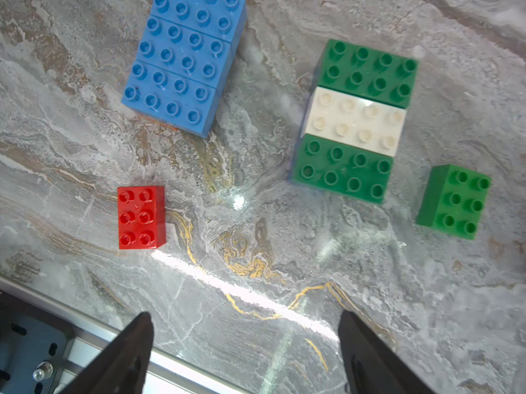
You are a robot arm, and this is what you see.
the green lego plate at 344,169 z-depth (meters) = 0.163
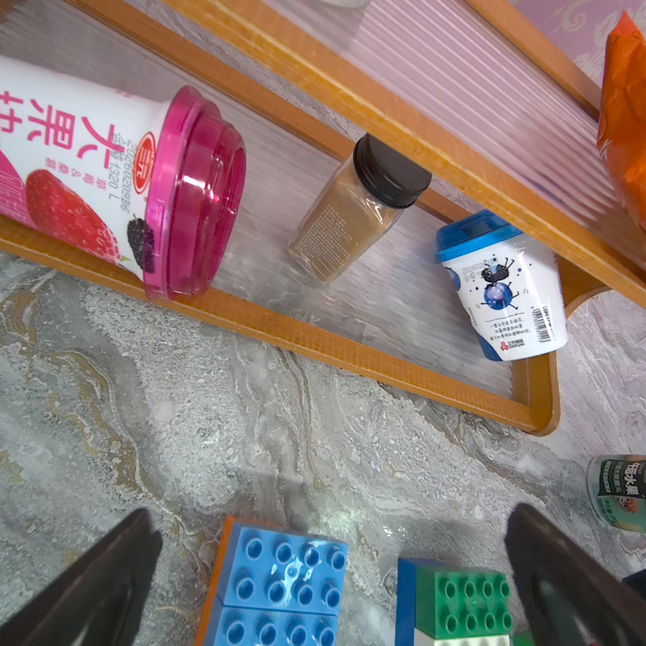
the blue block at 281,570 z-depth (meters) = 0.186
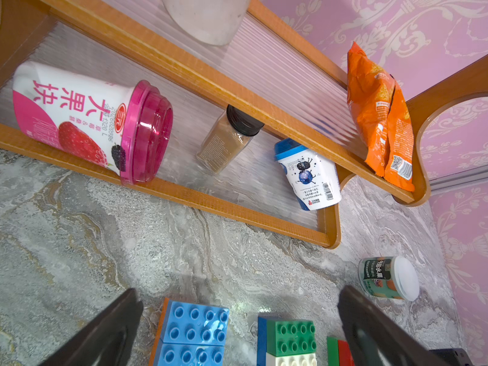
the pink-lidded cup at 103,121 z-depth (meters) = 0.173
